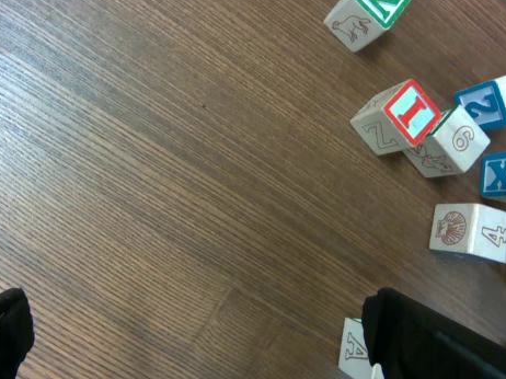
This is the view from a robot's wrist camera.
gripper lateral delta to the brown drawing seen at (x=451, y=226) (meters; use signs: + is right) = 0.154
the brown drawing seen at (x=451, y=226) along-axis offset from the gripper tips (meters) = 0.113
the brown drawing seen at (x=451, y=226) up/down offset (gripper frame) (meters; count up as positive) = -0.047
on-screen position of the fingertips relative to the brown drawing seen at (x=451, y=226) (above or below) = below
